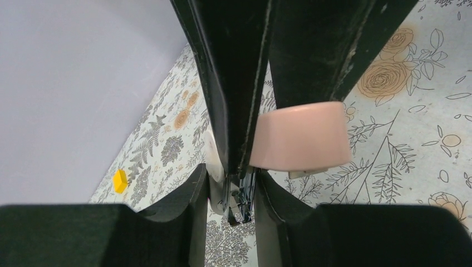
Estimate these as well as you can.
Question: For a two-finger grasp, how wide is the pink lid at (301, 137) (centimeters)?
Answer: ~1.6 cm

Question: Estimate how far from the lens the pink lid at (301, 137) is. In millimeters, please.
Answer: ~57 mm

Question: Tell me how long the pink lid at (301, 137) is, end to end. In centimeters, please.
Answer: ~2.5 cm

